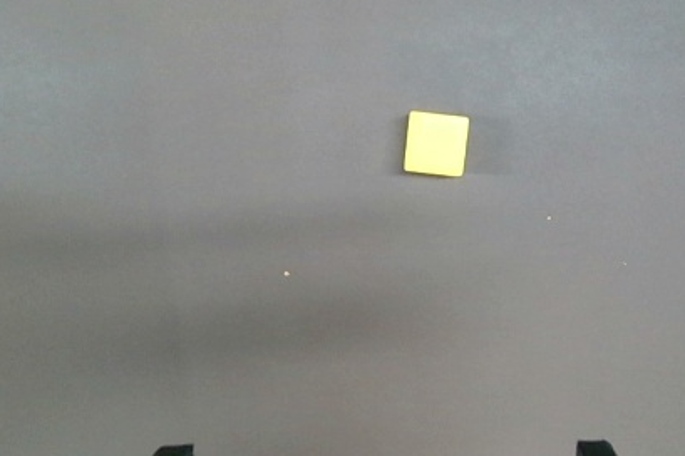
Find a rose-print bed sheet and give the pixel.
Can't see any rose-print bed sheet.
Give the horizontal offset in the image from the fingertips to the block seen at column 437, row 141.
Right by 0.021 m.
